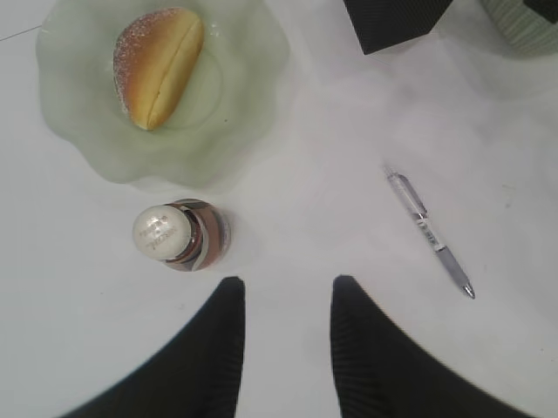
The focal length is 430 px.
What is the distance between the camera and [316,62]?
43.5 cm

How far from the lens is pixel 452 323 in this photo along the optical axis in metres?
0.406

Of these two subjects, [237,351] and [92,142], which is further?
[92,142]

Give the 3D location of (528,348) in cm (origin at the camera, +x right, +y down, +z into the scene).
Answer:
(23.4, 14.5, 40.5)

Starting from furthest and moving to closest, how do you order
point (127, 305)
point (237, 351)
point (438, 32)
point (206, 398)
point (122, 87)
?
point (438, 32) → point (127, 305) → point (122, 87) → point (237, 351) → point (206, 398)

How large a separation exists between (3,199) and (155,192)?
0.143 metres

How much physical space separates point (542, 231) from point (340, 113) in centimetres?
22.6

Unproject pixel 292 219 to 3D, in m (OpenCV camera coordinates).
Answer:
(0.013, 0.024, 0.415)

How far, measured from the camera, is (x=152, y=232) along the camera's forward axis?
0.806 feet

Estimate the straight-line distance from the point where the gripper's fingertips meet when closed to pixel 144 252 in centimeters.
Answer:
14.9

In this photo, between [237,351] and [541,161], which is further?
[541,161]

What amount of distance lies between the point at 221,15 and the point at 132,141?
0.489 feet

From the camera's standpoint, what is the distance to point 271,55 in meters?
0.393

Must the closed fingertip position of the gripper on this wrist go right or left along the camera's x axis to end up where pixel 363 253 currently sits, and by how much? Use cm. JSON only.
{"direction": "right", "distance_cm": 7.8}

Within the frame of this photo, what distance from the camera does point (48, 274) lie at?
405 mm

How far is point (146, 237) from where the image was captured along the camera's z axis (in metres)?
0.245

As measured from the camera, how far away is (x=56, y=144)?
0.420 meters

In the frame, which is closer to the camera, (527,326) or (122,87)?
(122,87)

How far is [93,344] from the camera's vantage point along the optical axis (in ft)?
1.308

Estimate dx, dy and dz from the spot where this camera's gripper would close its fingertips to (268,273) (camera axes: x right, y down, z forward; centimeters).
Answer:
(-1.2, 4.3, 28.8)

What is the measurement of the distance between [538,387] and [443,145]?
242mm

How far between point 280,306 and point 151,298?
0.121 m

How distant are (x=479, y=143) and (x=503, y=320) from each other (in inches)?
6.76

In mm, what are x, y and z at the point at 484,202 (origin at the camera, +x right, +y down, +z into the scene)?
(199, 8, 421)

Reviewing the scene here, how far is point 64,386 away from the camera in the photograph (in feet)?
1.294

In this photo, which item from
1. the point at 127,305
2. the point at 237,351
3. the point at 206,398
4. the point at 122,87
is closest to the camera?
the point at 206,398

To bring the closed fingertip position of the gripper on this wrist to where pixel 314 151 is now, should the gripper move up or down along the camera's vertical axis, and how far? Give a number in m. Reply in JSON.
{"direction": "up", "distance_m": 0.074}
